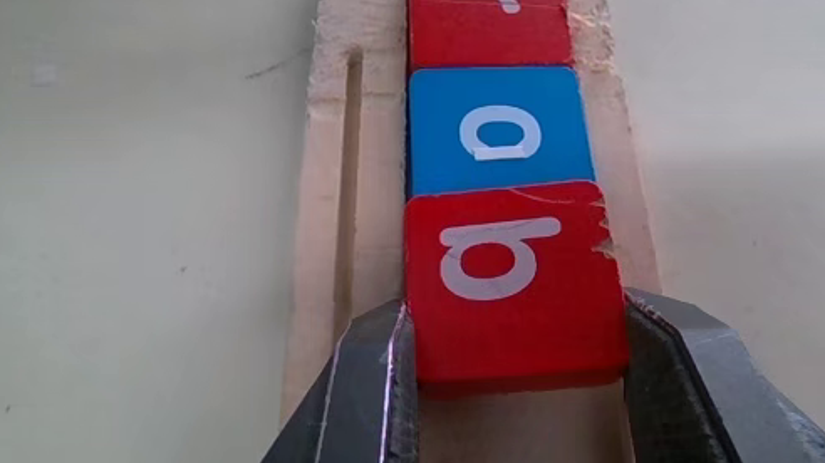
Looking at the picture, what's the actual width of the blue block at <492, 128>? -> 0.029 m
Report the depth value at the blue block at <492, 128>. -> 0.110 m
